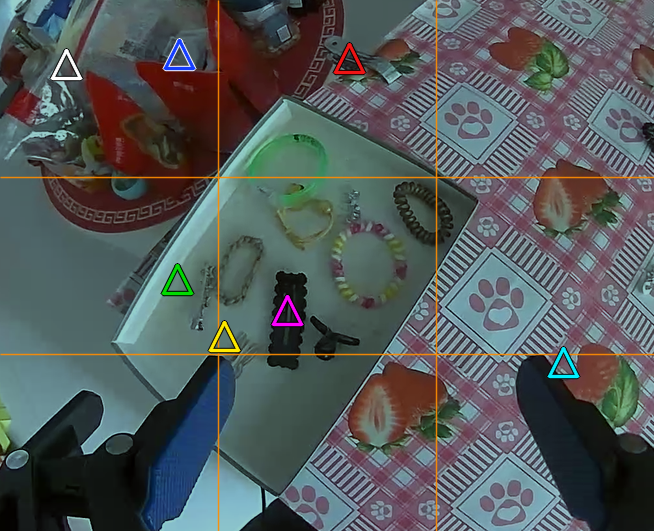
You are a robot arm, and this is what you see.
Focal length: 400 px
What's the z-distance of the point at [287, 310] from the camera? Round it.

34 centimeters.

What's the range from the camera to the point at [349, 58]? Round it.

41 centimeters.

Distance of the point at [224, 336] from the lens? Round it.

35 centimeters.

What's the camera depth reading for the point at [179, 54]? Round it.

57 centimeters.

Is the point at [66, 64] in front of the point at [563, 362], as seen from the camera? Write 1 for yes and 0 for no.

0

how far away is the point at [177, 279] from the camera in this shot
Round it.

37 centimeters.

